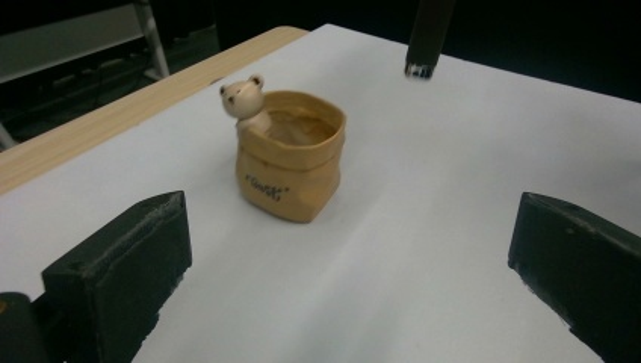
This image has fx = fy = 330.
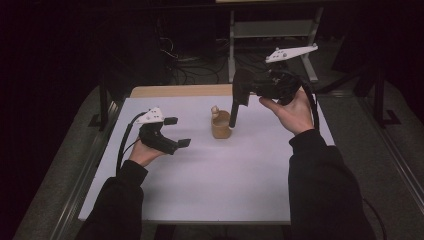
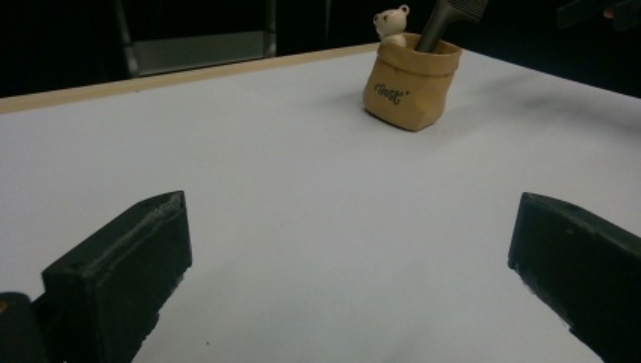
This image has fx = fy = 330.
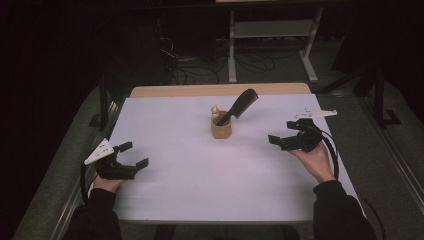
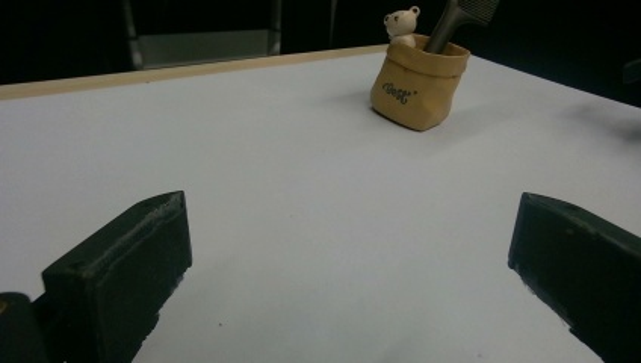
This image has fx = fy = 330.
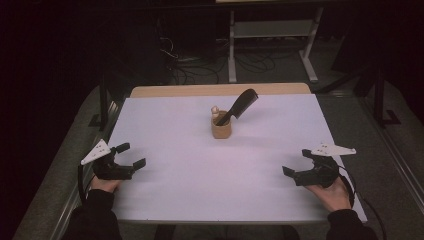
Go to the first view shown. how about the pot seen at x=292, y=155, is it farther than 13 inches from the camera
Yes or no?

no

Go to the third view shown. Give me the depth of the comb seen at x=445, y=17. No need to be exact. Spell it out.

twelve inches

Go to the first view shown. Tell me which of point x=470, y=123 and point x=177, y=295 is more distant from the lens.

point x=470, y=123

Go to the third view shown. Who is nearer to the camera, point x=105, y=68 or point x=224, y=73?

point x=224, y=73

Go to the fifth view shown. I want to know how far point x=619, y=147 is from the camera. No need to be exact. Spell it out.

fifteen inches

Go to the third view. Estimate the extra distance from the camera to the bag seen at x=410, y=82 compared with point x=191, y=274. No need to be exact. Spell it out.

five inches

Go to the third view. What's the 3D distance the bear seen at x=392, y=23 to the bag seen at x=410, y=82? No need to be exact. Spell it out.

two inches

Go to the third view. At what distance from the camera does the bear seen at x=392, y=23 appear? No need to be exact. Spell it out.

twelve inches

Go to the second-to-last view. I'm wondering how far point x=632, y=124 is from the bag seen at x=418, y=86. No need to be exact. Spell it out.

fourteen inches

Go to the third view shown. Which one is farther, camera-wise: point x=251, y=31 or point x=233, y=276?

point x=251, y=31

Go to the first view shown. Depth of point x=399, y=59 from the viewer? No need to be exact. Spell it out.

twenty inches

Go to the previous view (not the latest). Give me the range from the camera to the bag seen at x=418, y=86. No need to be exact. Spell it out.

twelve inches

